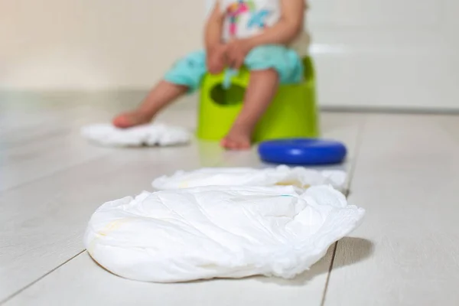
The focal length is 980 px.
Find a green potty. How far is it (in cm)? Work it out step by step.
Pixel: (277, 115)
Edge pixels: (199, 108), (315, 108)
Size in pixels = 315 - 199 = 116 px
True size: about 25.6 cm
Distance from the camera = focal length * true size / size in pixels = 980 * 25.6 / 116 = 216.3 cm
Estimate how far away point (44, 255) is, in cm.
132.6
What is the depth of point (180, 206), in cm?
133.3
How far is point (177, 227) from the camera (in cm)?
129.3
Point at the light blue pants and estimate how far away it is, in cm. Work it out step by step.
Pixel: (253, 62)
Edge pixels: (164, 76), (301, 60)
Size in pixels = sqrt((301 - 164)^2 + (76 - 60)^2) = 138 px
True size: about 29.8 cm
Distance from the camera = focal length * true size / size in pixels = 980 * 29.8 / 138 = 211.6 cm
